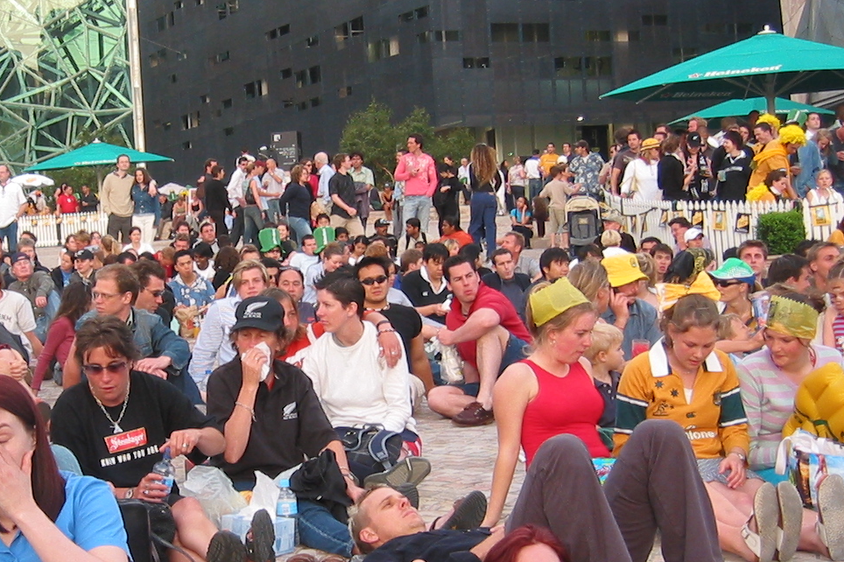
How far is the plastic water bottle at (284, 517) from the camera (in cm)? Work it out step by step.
Edge pixels: (286, 488), (284, 555)
Real size ~ 36.2 cm
Apparent size = sqrt((286 - 284)**2 + (555 - 488)**2) = 67 px
Focal length ~ 1320 px
Distance = focal length * real size / apparent size = 1320 * 36.2 / 67 = 713.2 cm
